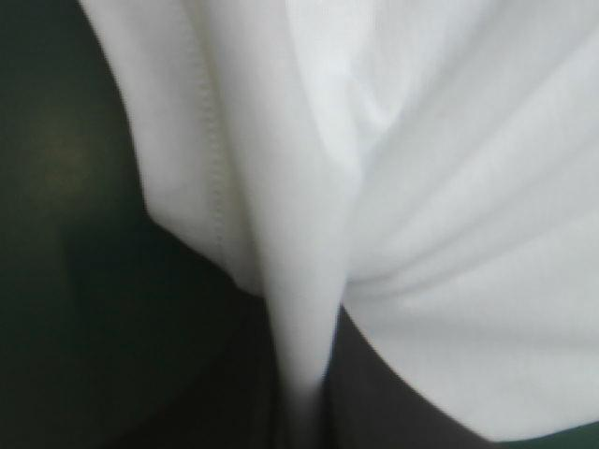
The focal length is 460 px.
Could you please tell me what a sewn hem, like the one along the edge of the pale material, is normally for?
It finishes the edge of the fabric and keeps it from fraying.
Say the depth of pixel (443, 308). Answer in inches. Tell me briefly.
Close to 4.6 in.
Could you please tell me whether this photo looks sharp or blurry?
Soft and blurry
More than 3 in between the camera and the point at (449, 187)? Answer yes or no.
Yes
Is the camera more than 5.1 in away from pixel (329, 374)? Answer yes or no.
No
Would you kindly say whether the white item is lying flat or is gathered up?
Gathered up, with creases
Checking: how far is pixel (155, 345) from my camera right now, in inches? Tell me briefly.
I'd say 4.6 in.
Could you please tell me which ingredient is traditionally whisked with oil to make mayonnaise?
Egg yolk
